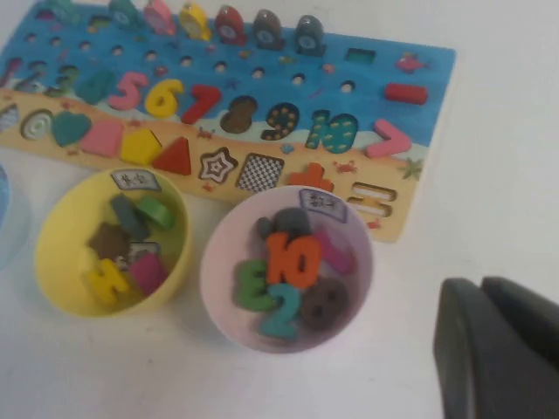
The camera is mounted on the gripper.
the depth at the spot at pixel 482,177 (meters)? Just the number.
0.402
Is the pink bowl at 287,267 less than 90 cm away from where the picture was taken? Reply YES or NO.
YES
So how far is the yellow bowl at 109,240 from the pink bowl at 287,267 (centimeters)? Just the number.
15.4
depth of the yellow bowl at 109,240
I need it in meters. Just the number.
0.435
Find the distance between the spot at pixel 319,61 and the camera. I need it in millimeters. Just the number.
476
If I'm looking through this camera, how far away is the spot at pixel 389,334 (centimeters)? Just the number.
37.1
